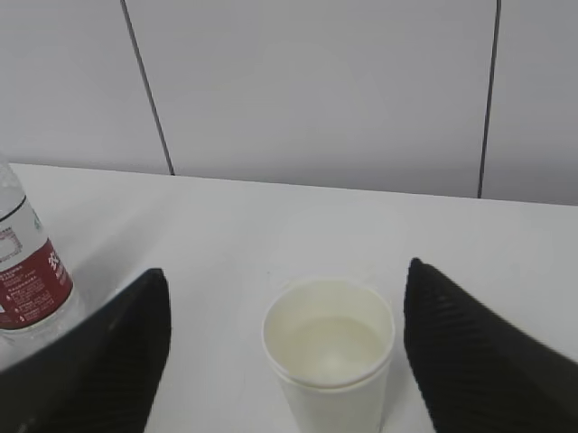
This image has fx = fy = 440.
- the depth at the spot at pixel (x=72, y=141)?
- 67.1 cm
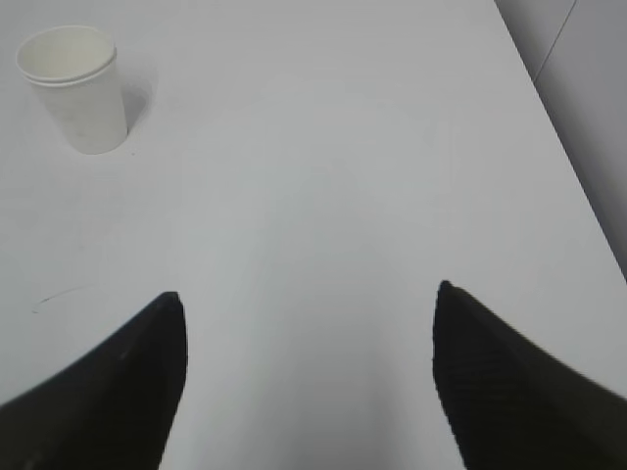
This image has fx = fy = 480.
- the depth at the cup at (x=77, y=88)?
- 36.9 cm
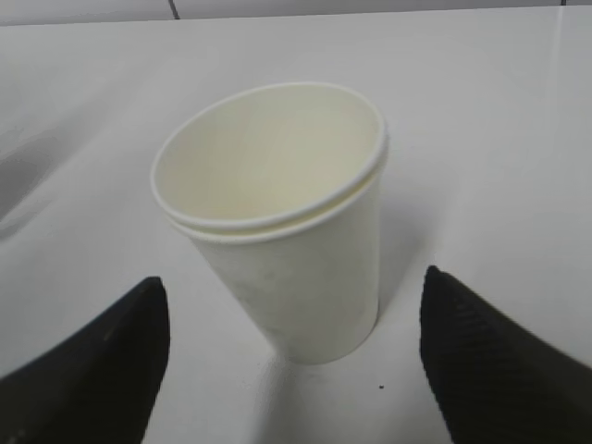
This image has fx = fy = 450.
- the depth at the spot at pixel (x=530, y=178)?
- 23.1 cm
